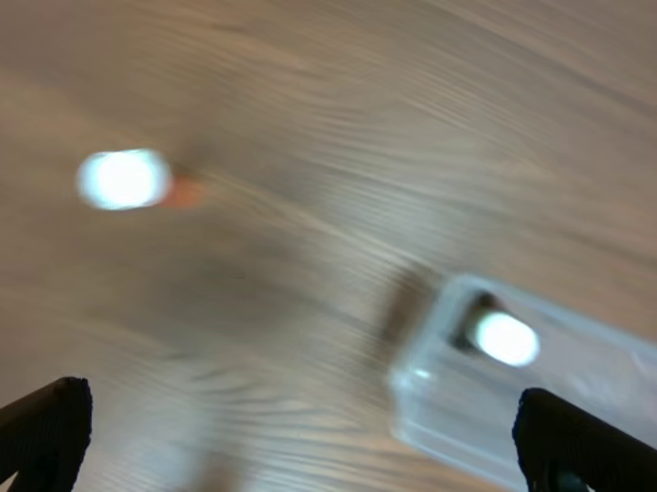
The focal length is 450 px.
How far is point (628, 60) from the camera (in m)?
0.393
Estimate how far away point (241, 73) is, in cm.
38.7
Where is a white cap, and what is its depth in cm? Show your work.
Pixel: (125, 178)
Opposite edges: (122, 150), (127, 207)
Apparent size = √((127 - 122)² + (207 - 150)²) = 57 px
True size ≈ 3.4 cm
Distance = focal length × true size / apparent size = 450 × 3.4 / 57 = 26.8 cm
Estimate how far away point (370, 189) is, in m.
0.396
